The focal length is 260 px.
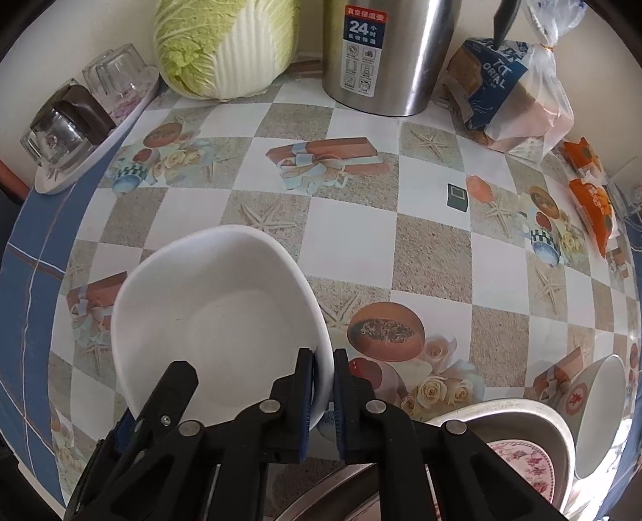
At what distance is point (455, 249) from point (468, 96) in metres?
0.18

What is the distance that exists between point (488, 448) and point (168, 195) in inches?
10.46

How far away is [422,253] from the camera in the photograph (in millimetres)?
185

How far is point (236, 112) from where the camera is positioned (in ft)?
0.78

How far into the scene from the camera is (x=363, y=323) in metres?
0.17

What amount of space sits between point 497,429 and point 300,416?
4.35 inches

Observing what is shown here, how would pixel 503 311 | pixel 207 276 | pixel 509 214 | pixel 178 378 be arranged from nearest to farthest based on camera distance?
1. pixel 178 378
2. pixel 207 276
3. pixel 503 311
4. pixel 509 214

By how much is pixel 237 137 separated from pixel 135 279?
170mm

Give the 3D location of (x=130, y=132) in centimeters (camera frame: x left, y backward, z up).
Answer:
(24.0, -23.7, 17.3)

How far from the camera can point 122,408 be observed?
0.14m

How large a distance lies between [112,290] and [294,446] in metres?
0.21

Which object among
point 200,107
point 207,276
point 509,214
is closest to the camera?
point 207,276

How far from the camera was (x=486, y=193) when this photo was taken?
207 millimetres

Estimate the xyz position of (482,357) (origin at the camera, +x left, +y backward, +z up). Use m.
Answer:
(-0.122, -0.158, -0.070)

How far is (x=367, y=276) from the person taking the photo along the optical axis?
0.585 ft

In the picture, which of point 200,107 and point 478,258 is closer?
point 478,258

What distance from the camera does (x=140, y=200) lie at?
201 millimetres

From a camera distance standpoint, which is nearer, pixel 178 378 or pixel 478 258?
pixel 178 378

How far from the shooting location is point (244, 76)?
0.20 m

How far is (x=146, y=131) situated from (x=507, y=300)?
413 millimetres

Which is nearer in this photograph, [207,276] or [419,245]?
[207,276]

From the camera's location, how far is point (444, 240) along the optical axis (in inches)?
7.43

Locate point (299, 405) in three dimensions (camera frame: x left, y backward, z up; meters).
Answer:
(0.007, -0.076, -0.048)
